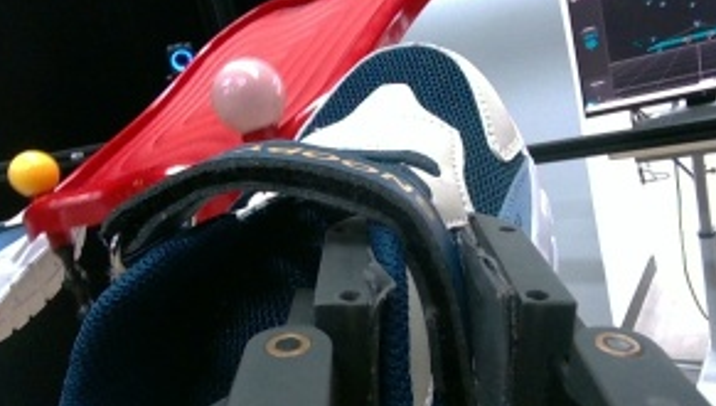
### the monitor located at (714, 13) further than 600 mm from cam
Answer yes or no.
yes

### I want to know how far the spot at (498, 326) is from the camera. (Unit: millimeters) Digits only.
79

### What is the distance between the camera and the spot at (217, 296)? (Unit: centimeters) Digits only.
13.0

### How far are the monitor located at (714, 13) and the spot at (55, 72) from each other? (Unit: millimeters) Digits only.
1627

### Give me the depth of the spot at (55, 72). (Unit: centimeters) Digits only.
125.4

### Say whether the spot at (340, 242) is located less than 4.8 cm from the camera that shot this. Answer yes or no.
no

